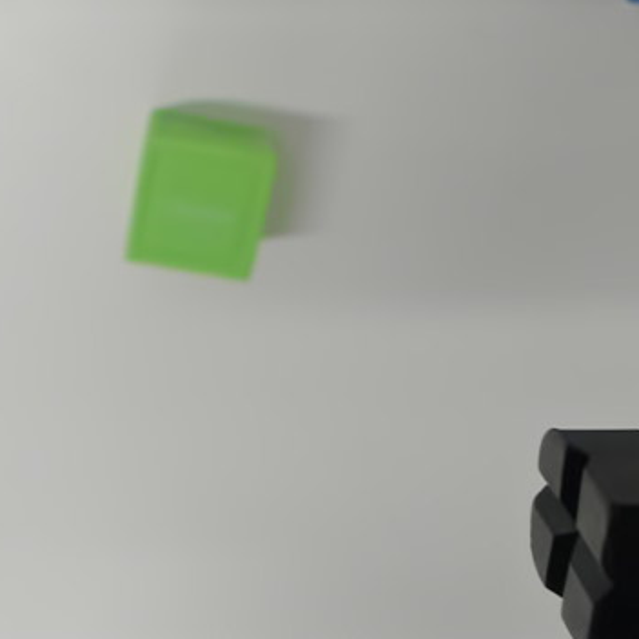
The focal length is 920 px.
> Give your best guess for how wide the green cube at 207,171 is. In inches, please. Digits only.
2.0
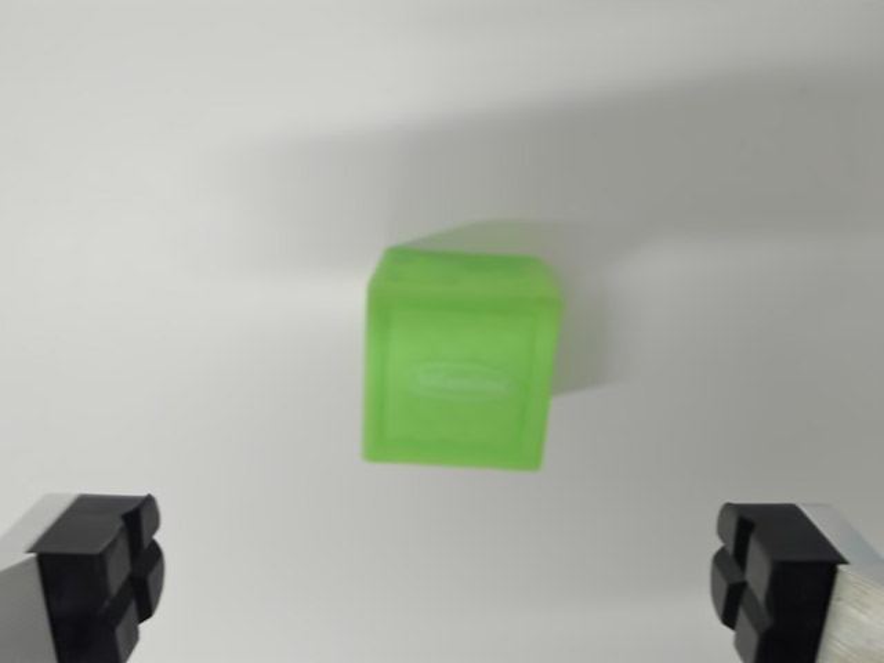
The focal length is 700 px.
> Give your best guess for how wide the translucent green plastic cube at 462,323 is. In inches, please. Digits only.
2.0
